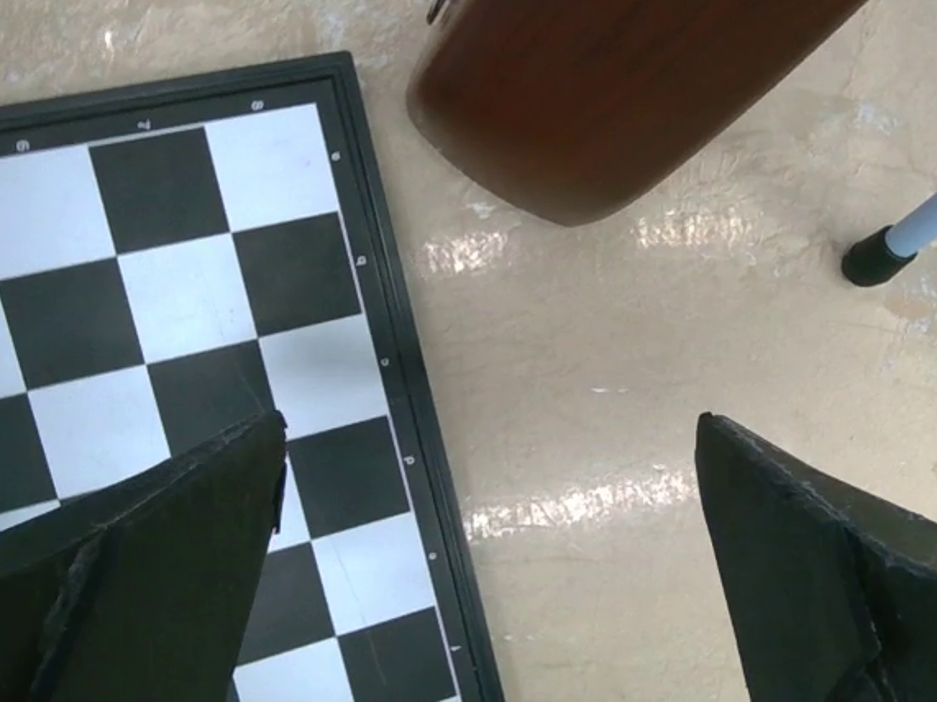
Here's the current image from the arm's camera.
Operator: Along the image's horizontal axis, which side of the chessboard at (68, 327) do the jaws fall on?
Robot: right
Operator: For the little brown metronome at (642, 48) to end up at the chessboard at (68, 327), does it shift right or left?
Robot: left
Operator: To get the chessboard at (68, 327) onto the little brown metronome at (642, 48), is the required image direction down or up?
Robot: up
Operator: Say the robot moves its gripper 0.025 m forward in the direction it's pointing. Would the fingertips end up short of where they'd be level with the little brown metronome at (642, 48)? Yes or no?
Robot: yes
Operator: relative to the camera, is the chessboard at (68, 327) farther or closer than the little brown metronome at (642, 48)?
Robot: farther
